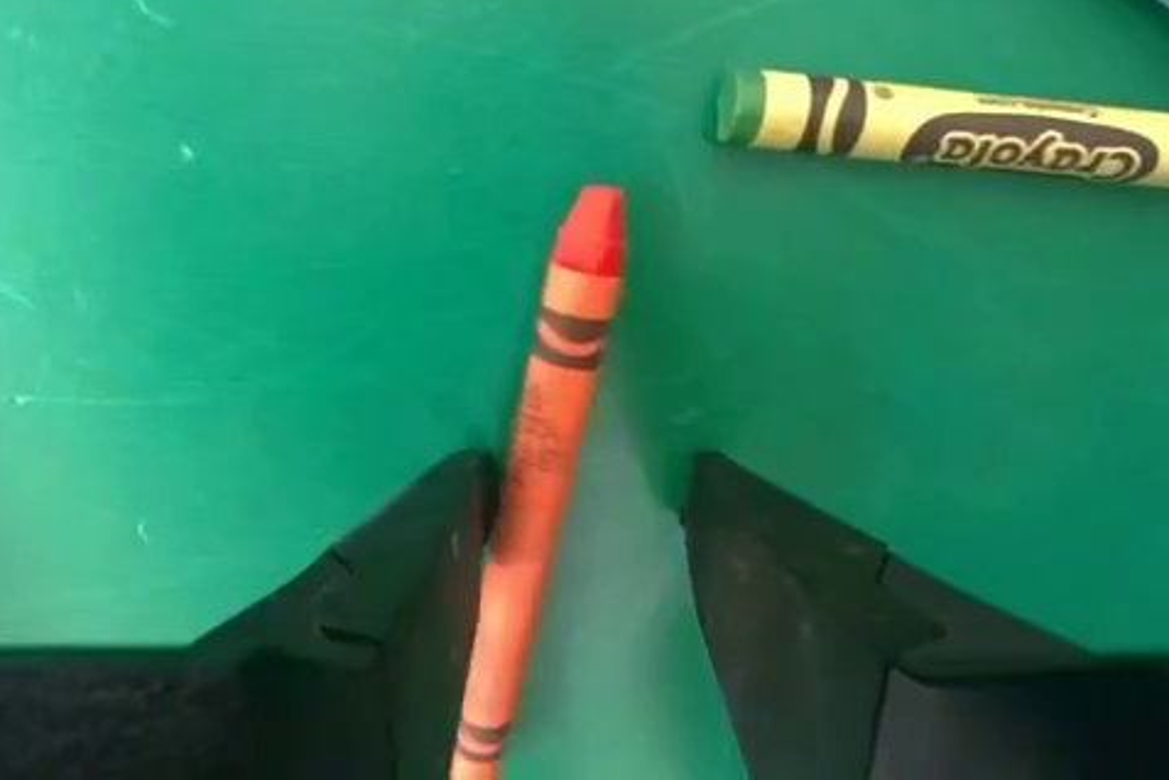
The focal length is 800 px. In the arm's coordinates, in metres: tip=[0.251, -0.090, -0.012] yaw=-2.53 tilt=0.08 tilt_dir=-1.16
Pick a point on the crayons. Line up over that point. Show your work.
Crayons: pixel (540, 410)
Going straight down, the gripper lands at: (582, 484)
Error right in the picture ≈ -0.007 m
Error up in the picture ≈ 0.015 m
Picture right, in the arm's axes = (cos(yaw), sin(yaw)) = (cos(-2.53), sin(-2.53)) = (-0.819, -0.574)
Picture up, in the arm's axes = (-sin(yaw), cos(yaw)) = (0.574, -0.819)
Move = error right × picture right + error up × picture up = -0.007 × (-0.819, -0.574) + 0.015 × (0.574, -0.819) = (0.014, -0.008) m
Goal = tip + move = (0.251, -0.090) + (0.014, -0.008) = (0.265, -0.098) m
Distance to move = √(0.014² + (-0.008)²) = 0.016 m
Lined up to begin with (within 0.02 m)? 0.016 < 0.02, so yes
